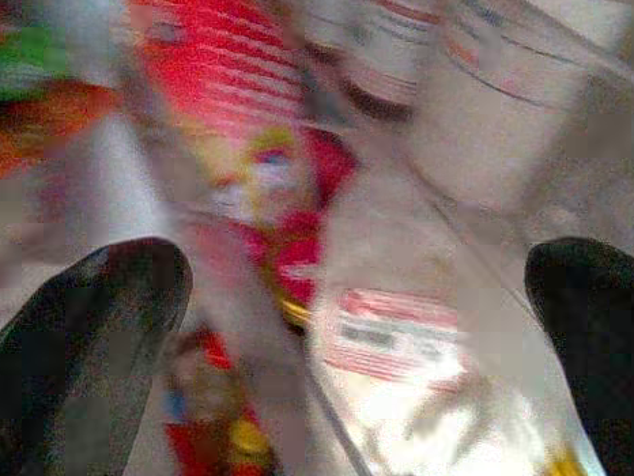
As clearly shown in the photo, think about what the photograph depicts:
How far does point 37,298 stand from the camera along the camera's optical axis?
0.236ft

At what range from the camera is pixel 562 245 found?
3.73 inches

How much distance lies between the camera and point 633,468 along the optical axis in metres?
0.073

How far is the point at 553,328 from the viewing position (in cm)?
9.4

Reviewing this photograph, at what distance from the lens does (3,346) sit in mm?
65

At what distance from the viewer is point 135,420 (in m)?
0.082

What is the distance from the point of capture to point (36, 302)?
7.1cm

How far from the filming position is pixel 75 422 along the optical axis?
6.2 centimetres

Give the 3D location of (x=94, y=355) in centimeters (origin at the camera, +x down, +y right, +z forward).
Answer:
(1.4, -2.7, 6.7)

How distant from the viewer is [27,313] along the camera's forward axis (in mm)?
70

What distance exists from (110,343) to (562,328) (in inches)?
2.71

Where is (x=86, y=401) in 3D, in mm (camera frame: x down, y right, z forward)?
(19, -27, 65)

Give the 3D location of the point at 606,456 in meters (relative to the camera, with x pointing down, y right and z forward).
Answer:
(0.031, 0.041, 0.079)
